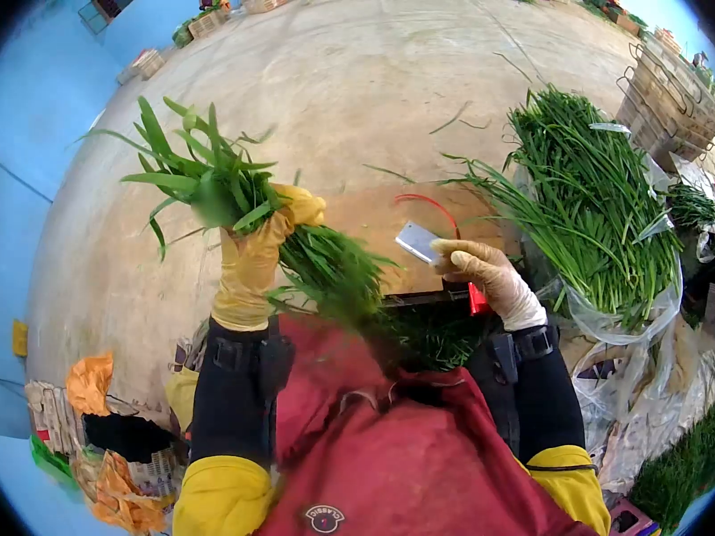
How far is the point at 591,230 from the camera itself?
403mm

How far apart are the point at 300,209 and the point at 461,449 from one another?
1.031ft

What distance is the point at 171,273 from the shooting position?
110.7 centimetres

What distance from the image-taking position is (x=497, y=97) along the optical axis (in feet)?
3.652

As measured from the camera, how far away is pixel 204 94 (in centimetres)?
164.1

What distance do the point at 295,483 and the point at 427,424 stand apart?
176 mm

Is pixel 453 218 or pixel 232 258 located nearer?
pixel 232 258

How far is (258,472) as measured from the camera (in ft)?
0.730

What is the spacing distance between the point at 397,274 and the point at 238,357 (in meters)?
0.452

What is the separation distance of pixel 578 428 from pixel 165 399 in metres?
1.427

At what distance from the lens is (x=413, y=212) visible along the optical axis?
685 millimetres

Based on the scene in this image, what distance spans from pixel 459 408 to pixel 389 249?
421mm

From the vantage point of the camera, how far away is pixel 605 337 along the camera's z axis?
37.6 centimetres

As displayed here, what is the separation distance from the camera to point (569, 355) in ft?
2.525

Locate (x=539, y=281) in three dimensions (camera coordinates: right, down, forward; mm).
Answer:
(531, 38, 675)

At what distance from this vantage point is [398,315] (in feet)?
2.395

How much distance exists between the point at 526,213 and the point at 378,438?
49.6 cm

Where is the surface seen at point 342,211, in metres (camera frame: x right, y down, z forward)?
(-0.043, -0.161, 0.766)

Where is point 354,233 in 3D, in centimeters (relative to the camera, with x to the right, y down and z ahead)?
(-0.7, -9.2, 72.2)
